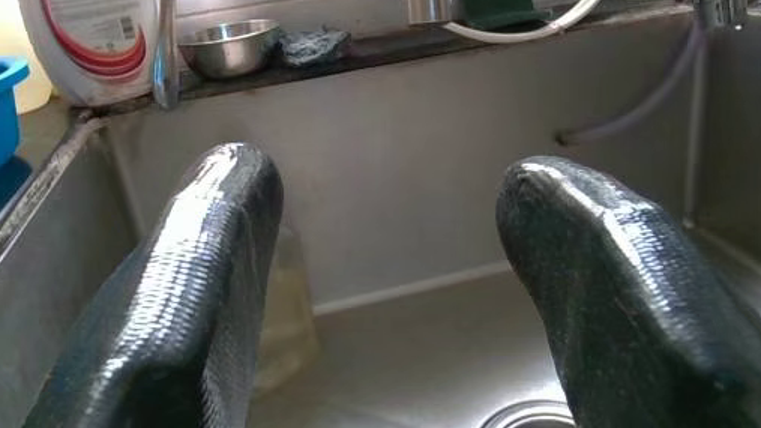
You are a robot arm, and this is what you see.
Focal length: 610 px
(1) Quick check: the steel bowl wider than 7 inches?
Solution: No.
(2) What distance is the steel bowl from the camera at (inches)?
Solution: About 18.8 inches.
